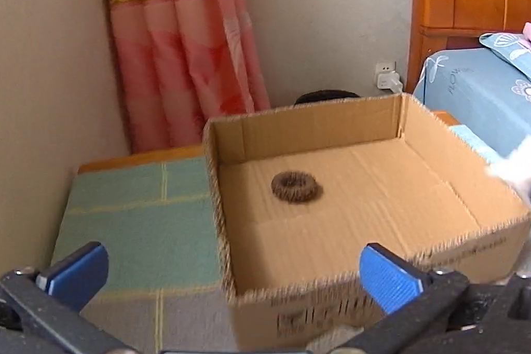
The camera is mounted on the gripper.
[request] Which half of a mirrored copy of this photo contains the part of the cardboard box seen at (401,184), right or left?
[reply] left
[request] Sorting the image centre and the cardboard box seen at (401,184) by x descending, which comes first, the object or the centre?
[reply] the object
